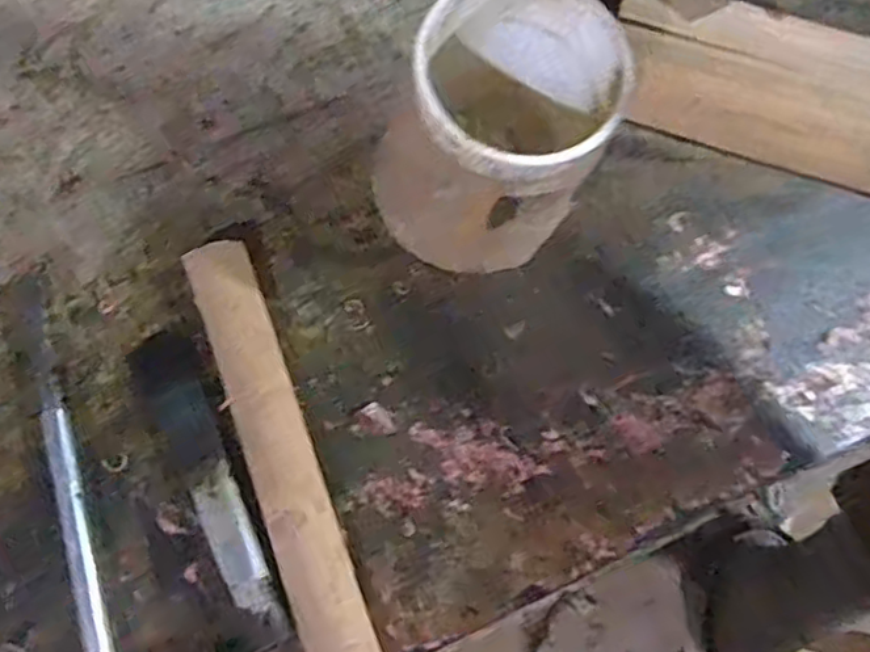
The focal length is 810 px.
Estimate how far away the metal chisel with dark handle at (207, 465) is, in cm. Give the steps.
Endpoints: (169, 329), (272, 637)
True span: about 15.2 cm
Apparent span = sqrt((272 - 169)^2 + (637 - 329)^2) = 325 px
Depth = focal length * true span / apparent span = 810 * 15.2 / 325 = 37.9 cm
